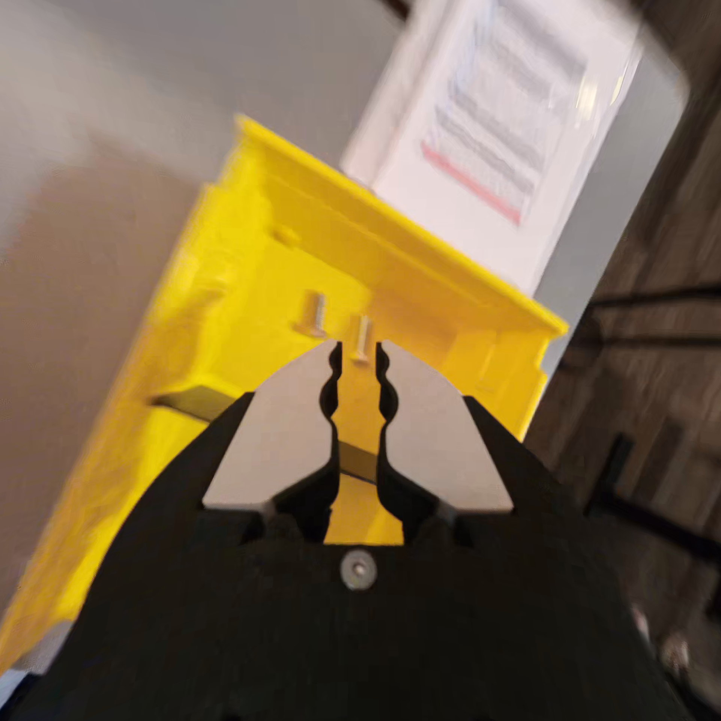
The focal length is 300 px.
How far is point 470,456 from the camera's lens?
7.6cm

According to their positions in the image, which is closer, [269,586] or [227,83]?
[269,586]

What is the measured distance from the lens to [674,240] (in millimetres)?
1325

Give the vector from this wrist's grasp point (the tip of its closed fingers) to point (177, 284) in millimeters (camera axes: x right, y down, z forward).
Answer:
(-83, -28, -7)

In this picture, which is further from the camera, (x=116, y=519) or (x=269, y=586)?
(x=116, y=519)

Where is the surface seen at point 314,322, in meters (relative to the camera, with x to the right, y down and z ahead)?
(-0.037, -0.031, 0.246)

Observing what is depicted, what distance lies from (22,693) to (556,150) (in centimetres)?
81.2

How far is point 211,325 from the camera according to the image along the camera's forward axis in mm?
200

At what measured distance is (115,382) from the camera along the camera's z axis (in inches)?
8.76

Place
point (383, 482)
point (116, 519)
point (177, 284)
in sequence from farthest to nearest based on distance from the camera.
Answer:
point (116, 519) → point (177, 284) → point (383, 482)

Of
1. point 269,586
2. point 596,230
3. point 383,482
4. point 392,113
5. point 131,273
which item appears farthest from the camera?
point 596,230

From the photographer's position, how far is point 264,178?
16.9 centimetres

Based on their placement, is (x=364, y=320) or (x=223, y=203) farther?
(x=364, y=320)

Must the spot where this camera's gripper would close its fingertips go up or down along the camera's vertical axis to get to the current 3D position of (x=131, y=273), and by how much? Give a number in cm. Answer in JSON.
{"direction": "up", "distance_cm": 5.6}

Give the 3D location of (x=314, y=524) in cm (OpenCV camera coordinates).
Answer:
(-3.9, 14.0, 26.0)

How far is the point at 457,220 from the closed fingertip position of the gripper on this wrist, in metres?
0.205

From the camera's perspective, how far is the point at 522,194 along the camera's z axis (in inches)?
11.67

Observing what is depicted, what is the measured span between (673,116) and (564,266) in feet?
0.724

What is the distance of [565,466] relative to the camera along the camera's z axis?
1.274 meters

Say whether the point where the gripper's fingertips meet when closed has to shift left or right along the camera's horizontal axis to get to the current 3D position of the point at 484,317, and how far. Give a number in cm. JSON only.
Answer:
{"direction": "right", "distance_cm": 9.2}

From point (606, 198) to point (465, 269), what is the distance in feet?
0.901

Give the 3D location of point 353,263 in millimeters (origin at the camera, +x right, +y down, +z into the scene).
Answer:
(-6, -74, 232)

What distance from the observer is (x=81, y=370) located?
21.7cm

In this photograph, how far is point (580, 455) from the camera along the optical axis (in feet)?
4.238

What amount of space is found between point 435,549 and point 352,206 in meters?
0.162

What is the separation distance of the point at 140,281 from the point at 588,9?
1.591 feet

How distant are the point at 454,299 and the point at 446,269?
0.038 metres
